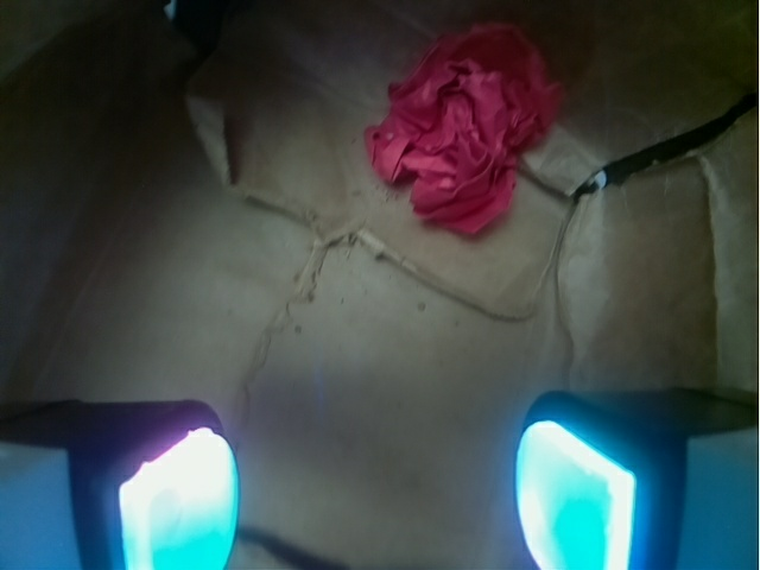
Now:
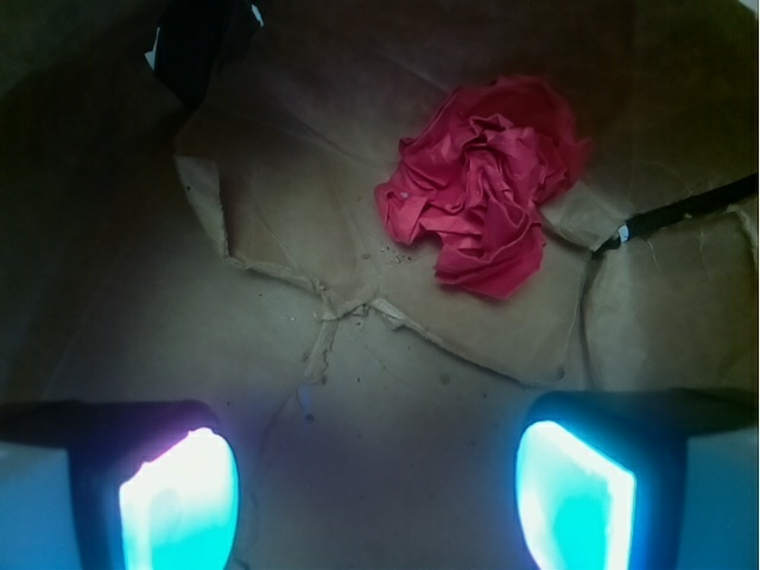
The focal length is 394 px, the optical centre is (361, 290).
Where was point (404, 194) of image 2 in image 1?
[389, 135]
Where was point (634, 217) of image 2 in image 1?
[611, 164]
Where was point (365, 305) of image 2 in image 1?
[351, 235]
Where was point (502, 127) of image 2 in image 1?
[470, 71]
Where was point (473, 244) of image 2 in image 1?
[451, 183]
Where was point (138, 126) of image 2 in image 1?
[159, 71]
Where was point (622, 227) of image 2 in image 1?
[599, 174]
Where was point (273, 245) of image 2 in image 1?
[272, 178]
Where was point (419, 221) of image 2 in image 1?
[401, 160]
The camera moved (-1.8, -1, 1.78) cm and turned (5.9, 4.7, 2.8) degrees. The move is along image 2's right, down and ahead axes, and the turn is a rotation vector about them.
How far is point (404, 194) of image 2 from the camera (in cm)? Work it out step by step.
Same point in image 1: (389, 135)
Lens distortion: small
Without the rotation = (389, 135) rotated by (-5.9, -4.7, -2.8) degrees = (350, 180)
Parallax in x = 350 - 404 = -54 px
Pixels from centre = 350 - 361 = -11 px
Depth = (focal length · move right - pixels from centre · move ahead) / parallax = (394 · (-1.8) - (-11) · 1.78) / (-54) = (-709.2 - (-19.58)) / (-54) = -689.62 / (-54) = 12.8 cm
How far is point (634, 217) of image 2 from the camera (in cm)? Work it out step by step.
Same point in image 1: (611, 164)
Lens distortion: too large to triangulate
Depth by eye ≈ 13.2 cm
